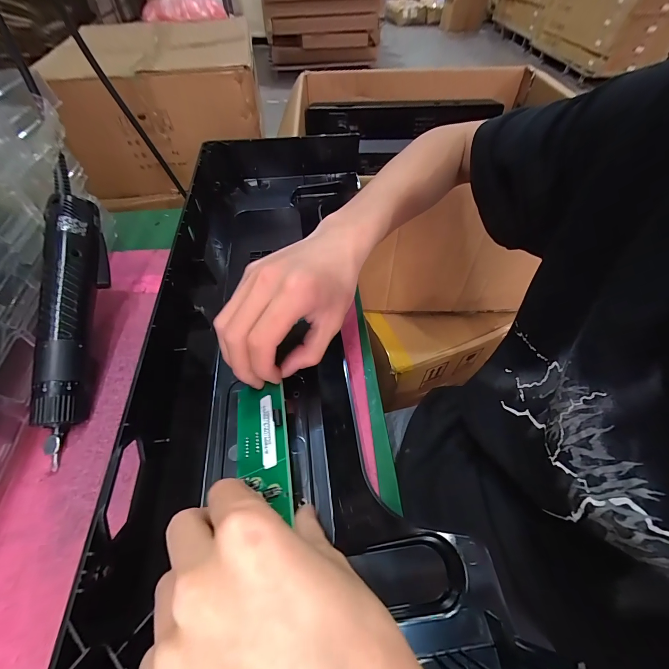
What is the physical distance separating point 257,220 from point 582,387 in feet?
1.382

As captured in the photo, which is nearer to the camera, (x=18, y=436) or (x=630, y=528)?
(x=630, y=528)

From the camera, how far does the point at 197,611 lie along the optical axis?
0.104 metres

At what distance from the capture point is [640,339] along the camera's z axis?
0.186m

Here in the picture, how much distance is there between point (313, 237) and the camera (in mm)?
259

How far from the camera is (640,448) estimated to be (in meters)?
0.196

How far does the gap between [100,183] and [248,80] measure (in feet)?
1.758

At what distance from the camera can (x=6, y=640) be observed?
174 millimetres

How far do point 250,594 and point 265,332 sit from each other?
5.18 inches

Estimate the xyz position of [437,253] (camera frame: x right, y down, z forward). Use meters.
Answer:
(0.168, -0.131, 0.511)

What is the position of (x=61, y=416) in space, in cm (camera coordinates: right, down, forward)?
(-20.1, 6.0, 23.1)

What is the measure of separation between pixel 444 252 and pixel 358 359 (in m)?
0.318

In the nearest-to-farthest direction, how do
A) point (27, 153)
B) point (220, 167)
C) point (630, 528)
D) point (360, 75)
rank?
point (630, 528), point (27, 153), point (220, 167), point (360, 75)

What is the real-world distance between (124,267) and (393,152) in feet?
2.587

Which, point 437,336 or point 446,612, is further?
point 437,336

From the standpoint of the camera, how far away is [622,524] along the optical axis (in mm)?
193

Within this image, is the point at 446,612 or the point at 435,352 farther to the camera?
the point at 435,352

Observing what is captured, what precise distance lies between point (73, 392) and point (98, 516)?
13.3 cm

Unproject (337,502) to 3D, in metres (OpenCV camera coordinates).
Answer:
(0.002, 0.112, 0.208)

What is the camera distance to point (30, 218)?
0.901 ft

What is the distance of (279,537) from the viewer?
4.65 inches

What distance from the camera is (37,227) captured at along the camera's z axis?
0.280 m

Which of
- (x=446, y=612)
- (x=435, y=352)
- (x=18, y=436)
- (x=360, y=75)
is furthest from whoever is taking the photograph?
(x=360, y=75)
